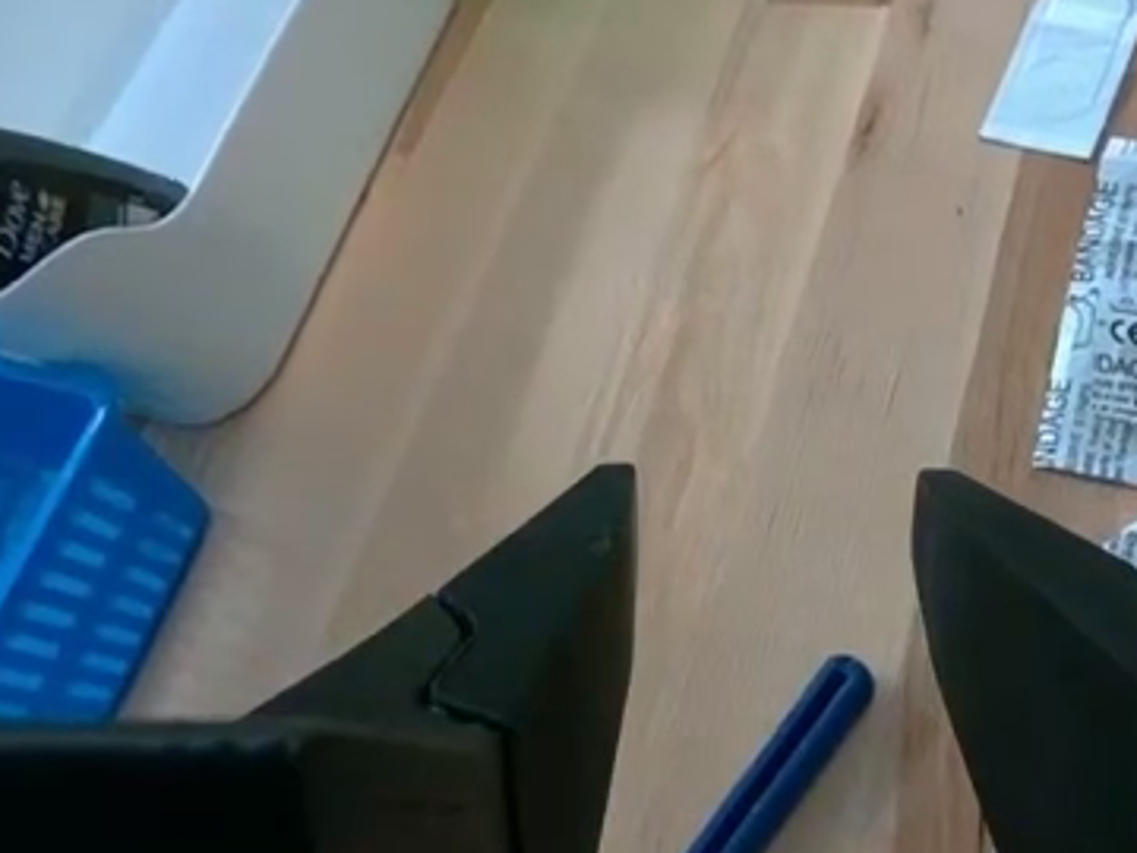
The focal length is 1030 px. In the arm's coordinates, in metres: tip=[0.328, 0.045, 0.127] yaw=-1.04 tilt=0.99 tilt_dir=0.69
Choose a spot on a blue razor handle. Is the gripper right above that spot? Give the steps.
Blue razor handle: pixel (778, 772)
Going straight down, the gripper lands at: (878, 788)
Error right in the picture ≈ -0.018 m
Error up in the picture ≈ 0.003 m
Picture right, in the arm's axes = (cos(yaw), sin(yaw)) = (cos(-1.04), sin(-1.04)) = (0.506, -0.862)
Picture up, in the arm's axes = (-sin(yaw), cos(yaw)) = (0.862, 0.506)
Move = error right · picture right + error up · picture up = -0.018 · (0.506, -0.862) + 0.003 · (0.862, 0.506) = (-0.007, 0.017) m
New position = tip + move = (0.328, 0.045) + (-0.007, 0.017) = (0.321, 0.062) m
Distance to move = √((-0.007)² + 0.017²) = 0.018 m
Lined up (within 0.02 m)? 0.018 < 0.02, so yes
